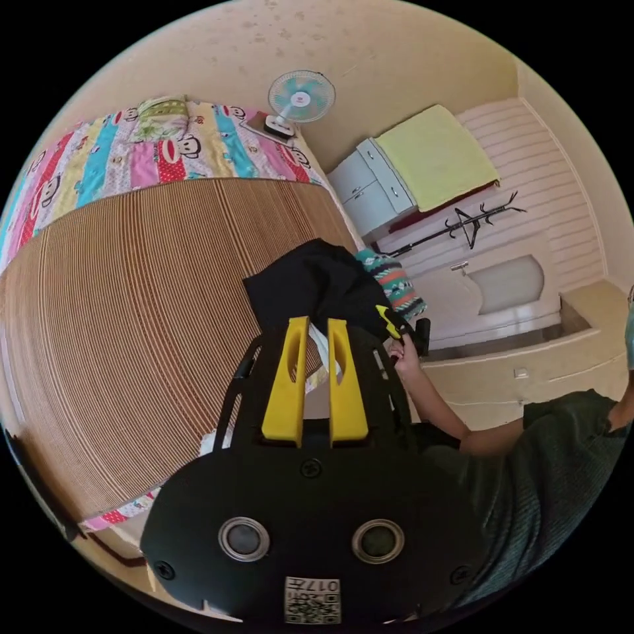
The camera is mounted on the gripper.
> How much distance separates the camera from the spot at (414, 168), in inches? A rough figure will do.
Maybe 43 in.
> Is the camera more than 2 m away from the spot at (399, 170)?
no
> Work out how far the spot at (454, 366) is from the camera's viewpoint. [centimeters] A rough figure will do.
The depth is 105 cm.
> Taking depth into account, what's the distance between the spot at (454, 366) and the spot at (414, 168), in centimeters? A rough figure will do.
Close to 159 cm.
